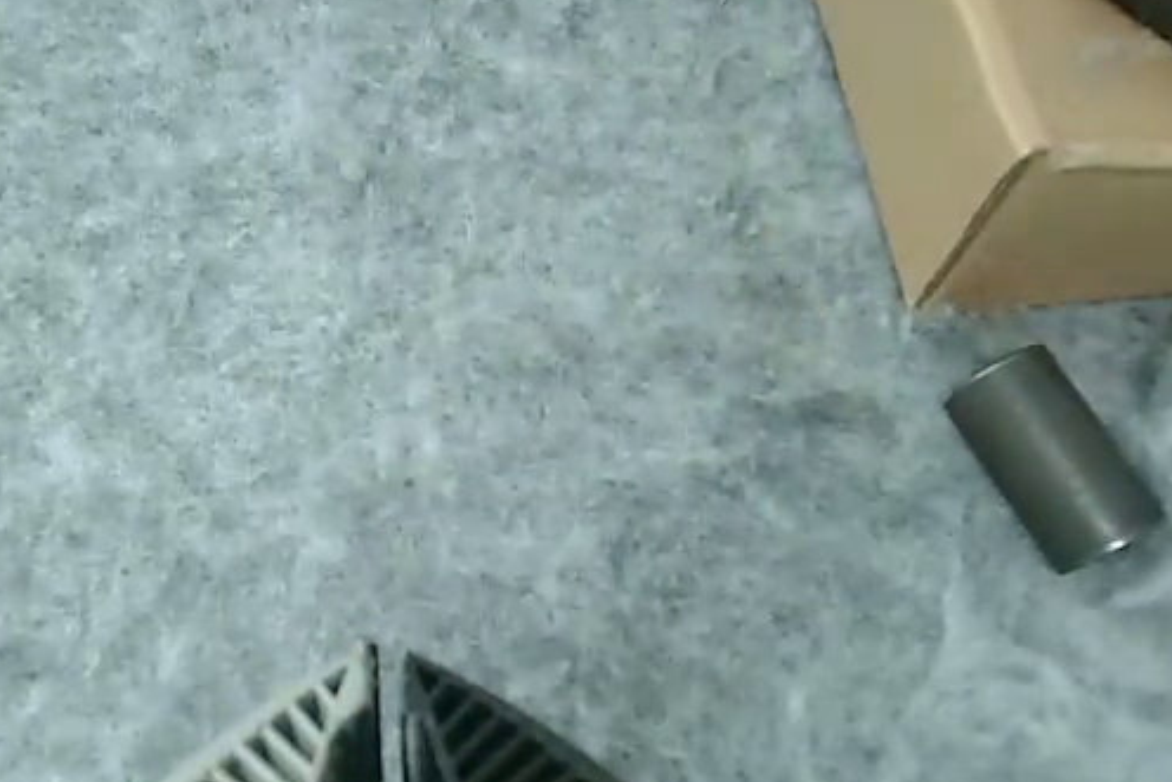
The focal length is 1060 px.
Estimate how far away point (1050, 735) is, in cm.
15.0
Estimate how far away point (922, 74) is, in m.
0.165
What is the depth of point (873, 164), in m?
0.180
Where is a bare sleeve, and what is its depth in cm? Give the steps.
Position in the image: (1057, 459)
Edge pixels: (989, 364), (1117, 549)
Apparent size = sqrt((1117 - 989)^2 + (549 - 364)^2) = 225 px
Real size ≈ 3.2 cm
Depth = focal length * real size / apparent size = 1060 * 3.2 / 225 = 15.1 cm
